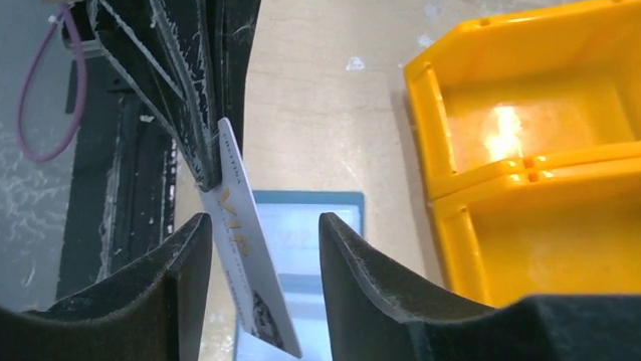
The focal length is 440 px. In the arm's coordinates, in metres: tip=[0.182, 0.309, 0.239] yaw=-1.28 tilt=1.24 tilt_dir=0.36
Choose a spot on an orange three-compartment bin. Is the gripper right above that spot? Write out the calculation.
Orange three-compartment bin: pixel (559, 129)
Where the gripper would land: (264, 220)
Gap right in the picture ≈ 0.202 m
Gap up in the picture ≈ 0.120 m
Picture right, in the arm's axes = (cos(yaw), sin(yaw)) = (cos(-1.28), sin(-1.28)) = (0.287, -0.958)
Picture up, in the arm's axes = (-sin(yaw), cos(yaw)) = (0.958, 0.287)
Move = gap right × picture right + gap up × picture up = 0.202 × (0.287, -0.958) + 0.120 × (0.958, 0.287) = (0.173, -0.159) m
Target = tip + move = (0.182, 0.309) + (0.173, -0.159) = (0.355, 0.150) m
Length of the move = √(0.173² + (-0.159)²) = 0.235 m
Lined up (within 0.02 m)? 0.235 ≥ 0.02, so no
